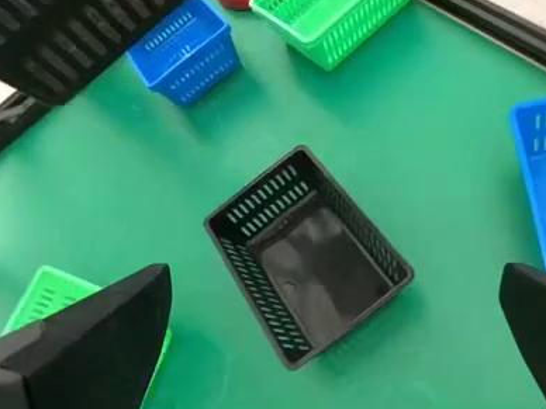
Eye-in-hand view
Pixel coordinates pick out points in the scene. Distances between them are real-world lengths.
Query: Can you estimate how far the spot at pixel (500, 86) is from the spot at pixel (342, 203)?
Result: approx. 7 in
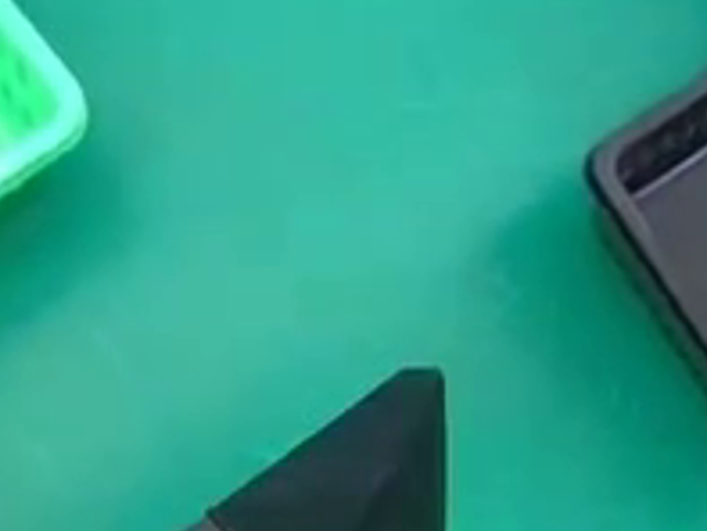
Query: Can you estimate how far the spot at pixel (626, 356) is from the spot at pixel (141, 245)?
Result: approx. 5 in
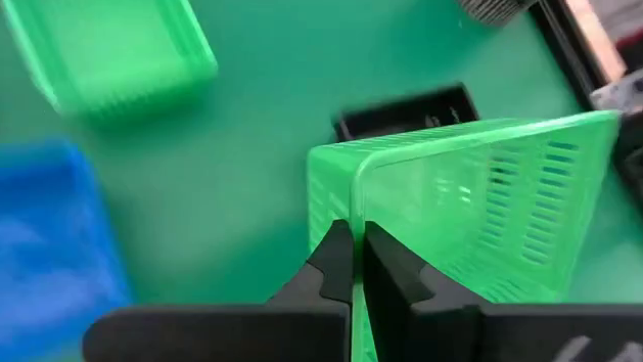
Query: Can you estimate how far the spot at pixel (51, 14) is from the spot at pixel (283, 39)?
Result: approx. 8 in
